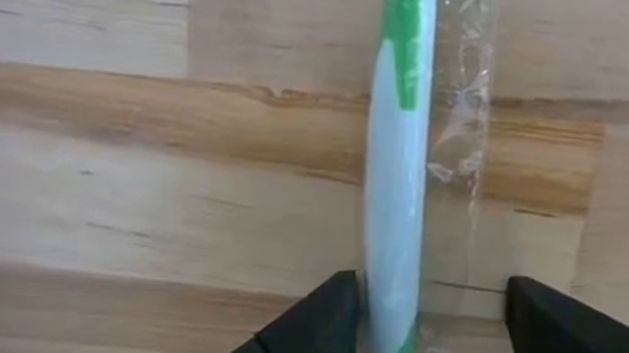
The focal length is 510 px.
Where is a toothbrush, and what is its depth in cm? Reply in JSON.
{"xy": [402, 76], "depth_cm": 9.1}
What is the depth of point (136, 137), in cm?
10.5
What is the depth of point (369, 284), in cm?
10.3
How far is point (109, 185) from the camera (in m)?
0.108
